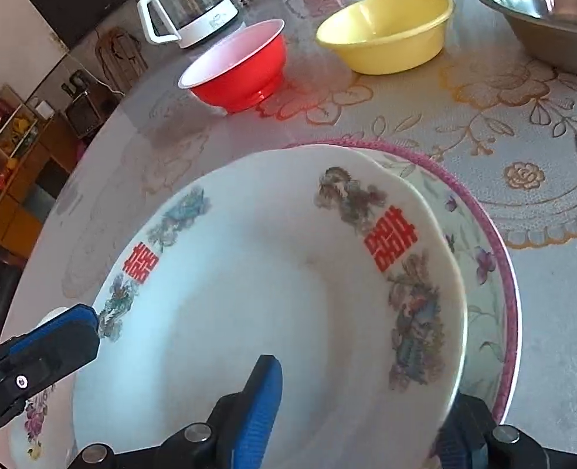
The spot at pixel (470, 74) vs the spot at pixel (549, 171), which is nearer the lens? The spot at pixel (549, 171), by the look of it.
Which has the lower depth value, the spot at pixel (386, 274) or the spot at pixel (231, 181)? The spot at pixel (386, 274) is the nearer one.
how far away is the spot at pixel (148, 369) from the camera in this shot That's 6.8 inches.
Along the viewing direction, how far away is the spot at pixel (396, 225)? The spot at pixel (396, 225) sits about 5.1 inches away.
How far off is the spot at pixel (338, 31) from whoever took this picture? About 10.9 inches.
